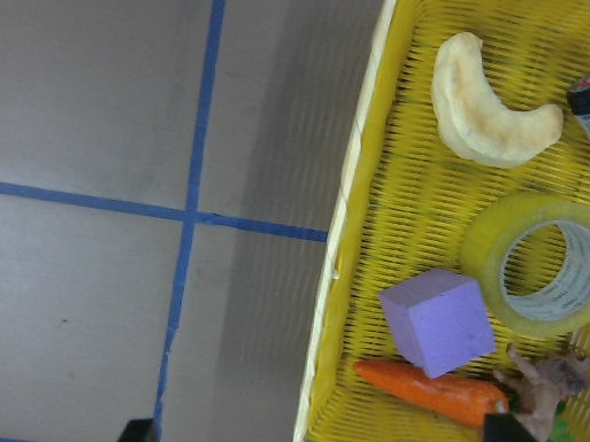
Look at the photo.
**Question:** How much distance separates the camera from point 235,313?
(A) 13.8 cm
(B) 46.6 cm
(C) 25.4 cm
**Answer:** B

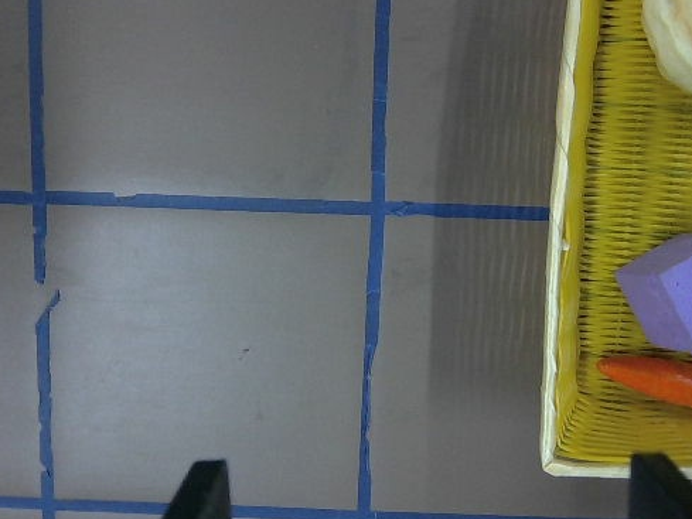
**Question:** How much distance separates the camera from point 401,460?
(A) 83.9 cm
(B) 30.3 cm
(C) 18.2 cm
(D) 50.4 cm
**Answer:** D

